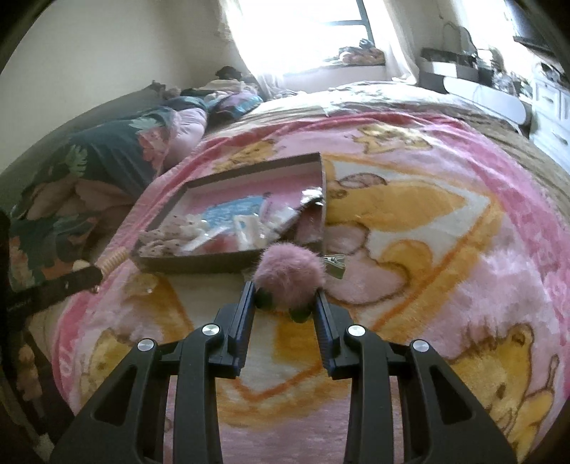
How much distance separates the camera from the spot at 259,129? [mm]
655 mm
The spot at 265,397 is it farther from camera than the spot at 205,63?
no
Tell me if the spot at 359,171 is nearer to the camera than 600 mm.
yes
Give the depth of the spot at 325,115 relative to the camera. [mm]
733 mm
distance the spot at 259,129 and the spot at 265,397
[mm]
704 mm
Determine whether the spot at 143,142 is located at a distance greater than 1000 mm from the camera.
no
